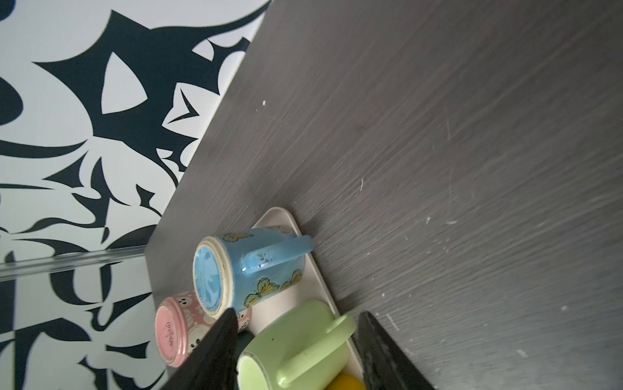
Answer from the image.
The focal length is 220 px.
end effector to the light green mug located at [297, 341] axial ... 70 millimeters.
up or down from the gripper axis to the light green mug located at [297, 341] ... Down.
